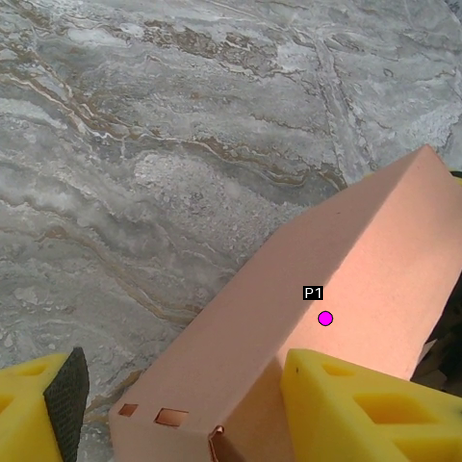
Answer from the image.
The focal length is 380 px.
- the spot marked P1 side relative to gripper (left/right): Right.
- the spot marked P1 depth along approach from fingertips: 1.7cm.
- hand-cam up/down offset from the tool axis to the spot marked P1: Up by 0.4cm.
